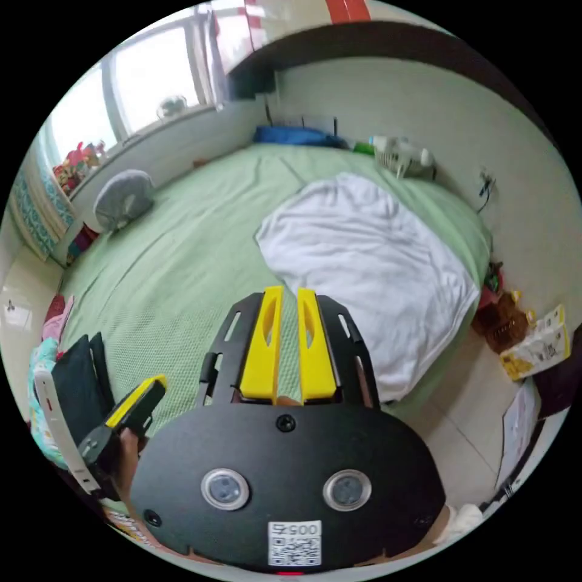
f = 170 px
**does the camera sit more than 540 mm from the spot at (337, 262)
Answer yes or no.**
No

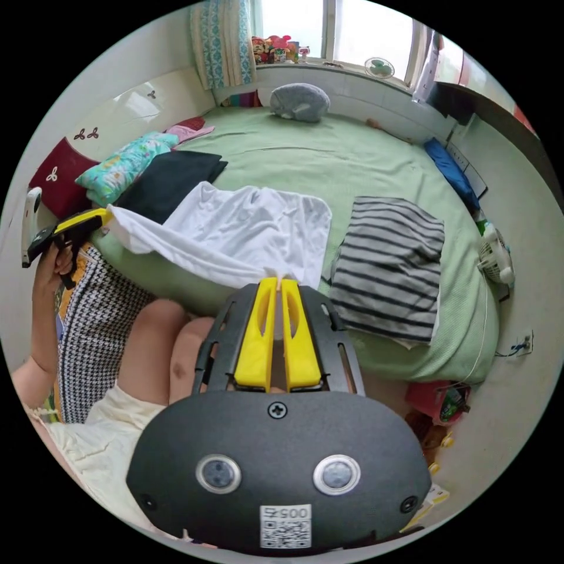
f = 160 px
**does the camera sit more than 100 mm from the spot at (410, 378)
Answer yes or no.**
Yes

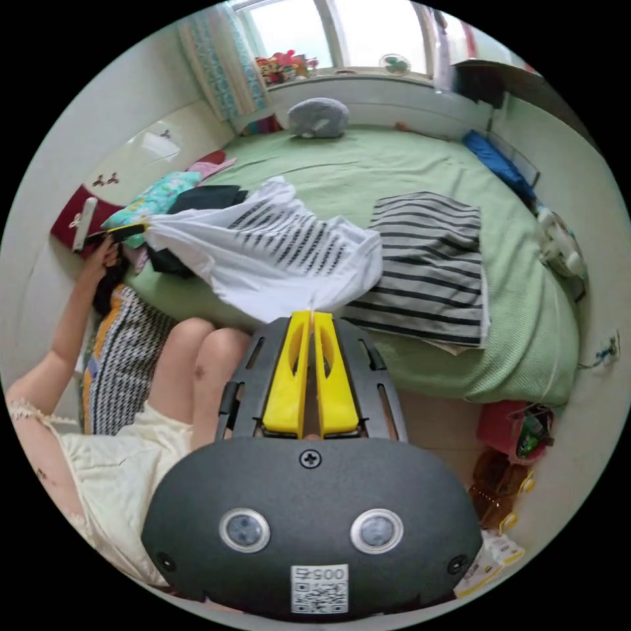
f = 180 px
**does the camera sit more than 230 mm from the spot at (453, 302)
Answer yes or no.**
Yes

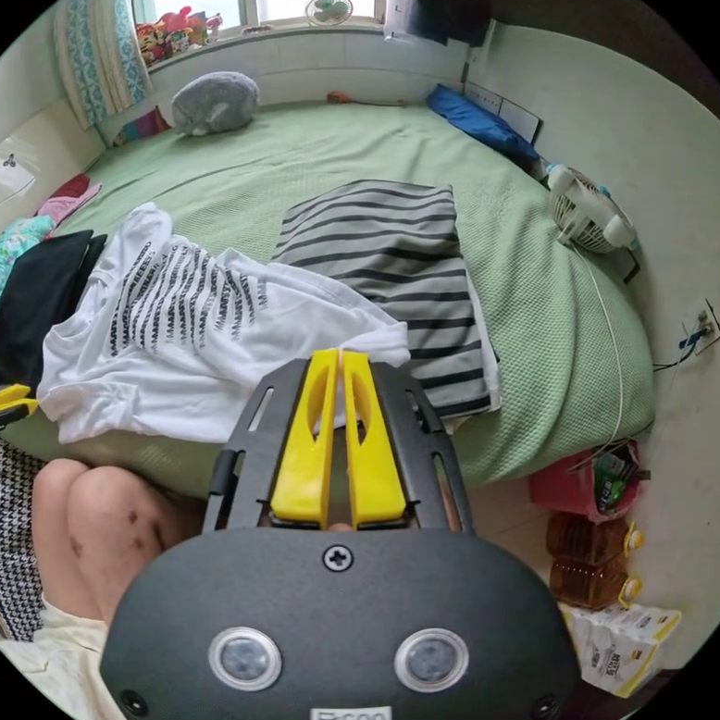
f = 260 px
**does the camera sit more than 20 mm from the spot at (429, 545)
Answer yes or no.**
Yes

